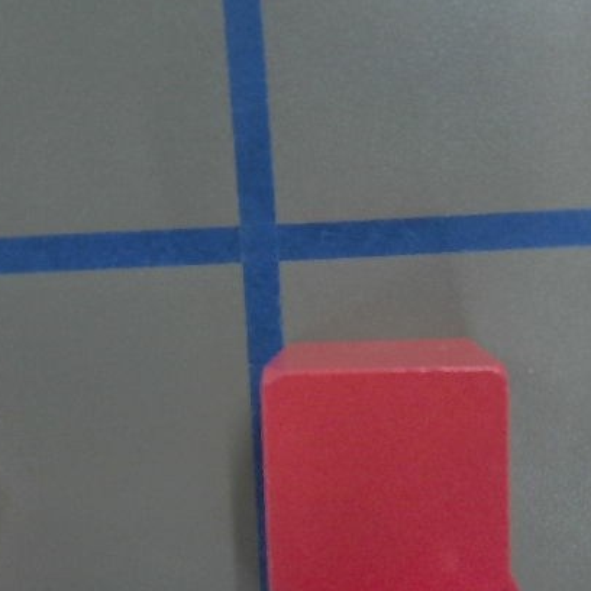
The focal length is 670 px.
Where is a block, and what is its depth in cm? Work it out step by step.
Location: (386, 432)
Edges: (263, 473), (505, 467)
Apparent span = √((505 - 263)² + (473 - 467)²) = 242 px
Physical span ≈ 5.0 cm
Distance = focal length · physical span / apparent span = 670 · 5.0 / 242 = 13.8 cm
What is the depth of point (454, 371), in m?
0.135
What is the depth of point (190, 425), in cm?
18.8
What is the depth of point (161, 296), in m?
0.184
